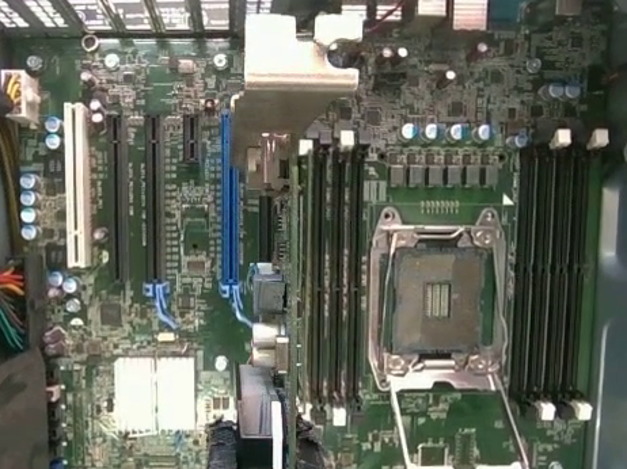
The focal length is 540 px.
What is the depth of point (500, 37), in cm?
28.7
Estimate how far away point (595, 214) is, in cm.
29.7
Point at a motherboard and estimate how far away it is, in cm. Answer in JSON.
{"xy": [429, 229], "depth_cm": 29.4}
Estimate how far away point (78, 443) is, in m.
0.305
